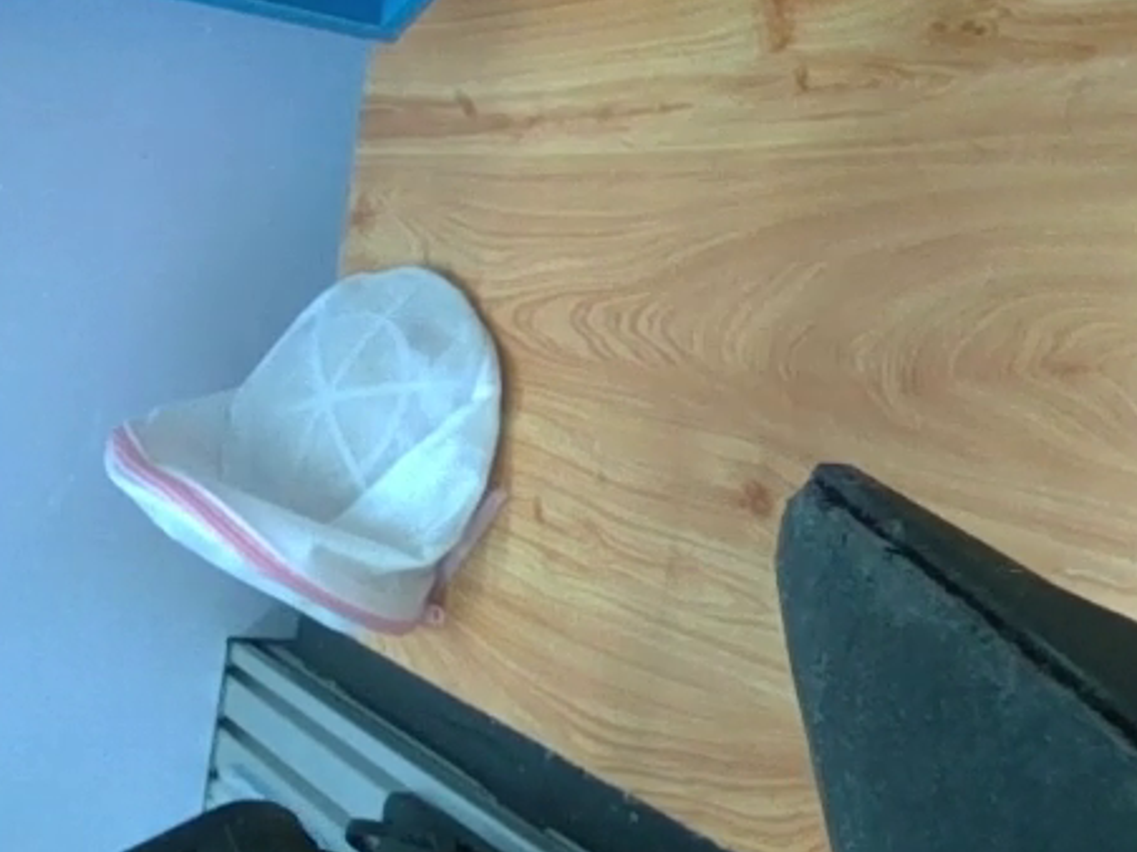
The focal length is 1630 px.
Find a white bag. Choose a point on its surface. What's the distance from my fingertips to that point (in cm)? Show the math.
Where the fingertips would meet: pixel (337, 492), depth ≈ 14.9 cm
White bag: pixel (316, 470), depth ≈ 71.2 cm
Ahead = object depth − fingertip depth = 71.2 − 14.9 = 56.3 cm
Right of the fingertips ≈ -1.2 cm
Down from the fingertips ≈ 5.5 cm
Distance = √(ahead² + right² + down²) = √(56.3² + (-1.2)² + 5.5²) = 56.6 cm
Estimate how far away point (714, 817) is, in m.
0.544
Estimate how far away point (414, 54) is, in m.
0.812
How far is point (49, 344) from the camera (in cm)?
84.7
